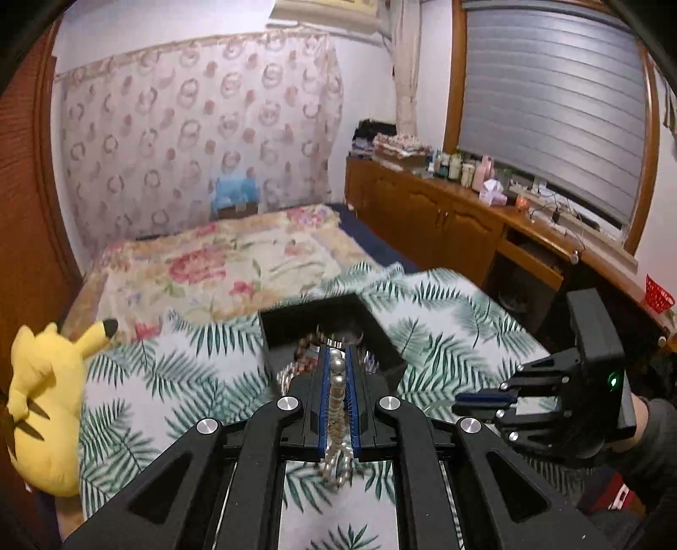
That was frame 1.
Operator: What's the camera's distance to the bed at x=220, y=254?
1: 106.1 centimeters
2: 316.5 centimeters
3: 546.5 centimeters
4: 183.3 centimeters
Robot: 1
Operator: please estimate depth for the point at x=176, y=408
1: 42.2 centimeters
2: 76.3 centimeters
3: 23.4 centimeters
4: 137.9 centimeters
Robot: 3
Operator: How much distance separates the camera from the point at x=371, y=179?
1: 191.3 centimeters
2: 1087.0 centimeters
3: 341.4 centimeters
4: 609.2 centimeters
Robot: 1
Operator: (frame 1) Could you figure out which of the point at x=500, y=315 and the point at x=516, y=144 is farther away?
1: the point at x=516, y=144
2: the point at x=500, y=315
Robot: 1
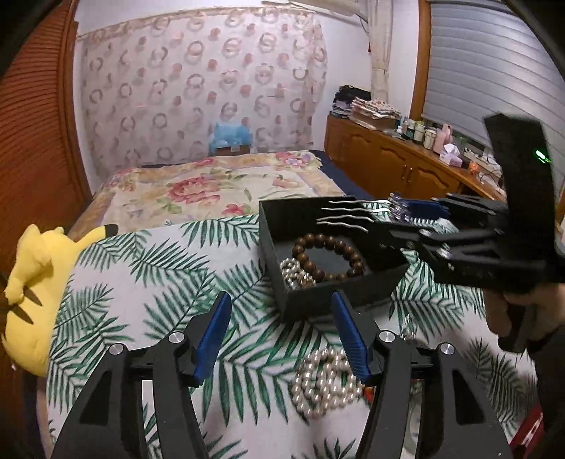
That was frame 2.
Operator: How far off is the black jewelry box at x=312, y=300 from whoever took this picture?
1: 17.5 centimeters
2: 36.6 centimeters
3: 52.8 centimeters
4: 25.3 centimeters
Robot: 1
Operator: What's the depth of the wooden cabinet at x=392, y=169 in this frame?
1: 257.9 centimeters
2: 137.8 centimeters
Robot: 2
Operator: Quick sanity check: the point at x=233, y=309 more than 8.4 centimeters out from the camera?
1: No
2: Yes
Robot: 2
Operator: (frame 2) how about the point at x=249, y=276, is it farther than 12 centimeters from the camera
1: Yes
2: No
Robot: 1
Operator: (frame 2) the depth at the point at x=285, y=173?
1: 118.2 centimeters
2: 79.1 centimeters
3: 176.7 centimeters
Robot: 1
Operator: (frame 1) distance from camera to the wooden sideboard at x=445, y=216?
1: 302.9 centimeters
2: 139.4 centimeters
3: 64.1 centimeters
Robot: 2
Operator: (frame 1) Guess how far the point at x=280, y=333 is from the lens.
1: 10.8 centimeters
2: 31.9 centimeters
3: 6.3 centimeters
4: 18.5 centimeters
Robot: 2
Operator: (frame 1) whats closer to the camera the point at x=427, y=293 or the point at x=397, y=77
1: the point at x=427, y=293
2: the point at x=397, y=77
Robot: 1
